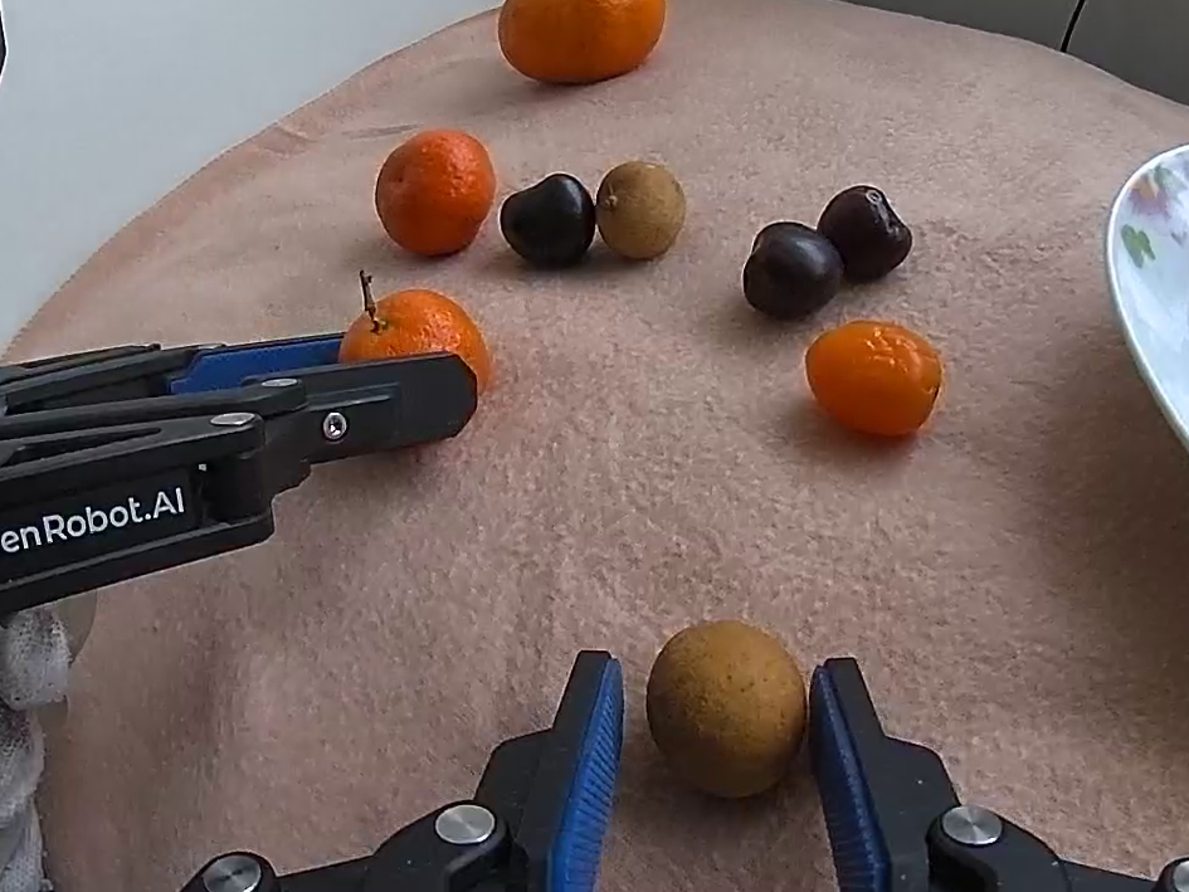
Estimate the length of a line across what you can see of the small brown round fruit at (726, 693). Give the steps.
Actual size ≈ 2.8 cm
Endpoints: (726, 619), (726, 799)
Size in the image = 799 − 619 = 180 px
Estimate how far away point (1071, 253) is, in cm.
19.5
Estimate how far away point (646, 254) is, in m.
0.21
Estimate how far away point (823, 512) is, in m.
0.15
